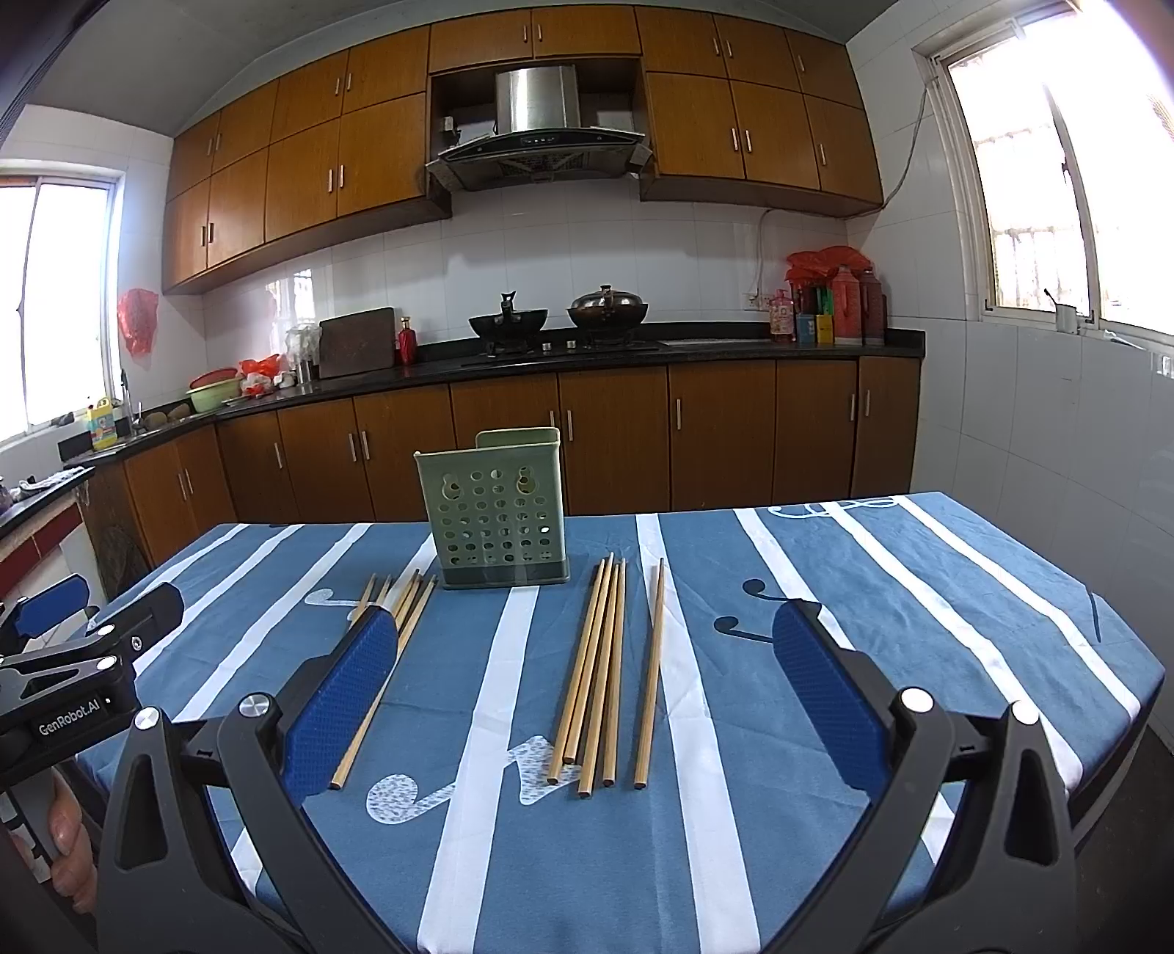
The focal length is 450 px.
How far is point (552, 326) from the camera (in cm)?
199.2
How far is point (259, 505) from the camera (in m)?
1.604
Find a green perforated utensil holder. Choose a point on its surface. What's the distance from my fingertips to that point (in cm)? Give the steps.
Where the fingertips would meet: pixel (590, 601), depth ≈ 12.9 cm
Green perforated utensil holder: pixel (491, 498), depth ≈ 40.8 cm
Forward = object depth - fingertip depth = 40.8 - 12.9 = 27.9 cm
Right of the fingertips ≈ -8.8 cm
Down from the fingertips ≈ -1.7 cm
Distance = √(forward² + right² + down²) = √(27.9² + (-8.8)² + (-1.7)²) = 29.3 cm
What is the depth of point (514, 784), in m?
0.219
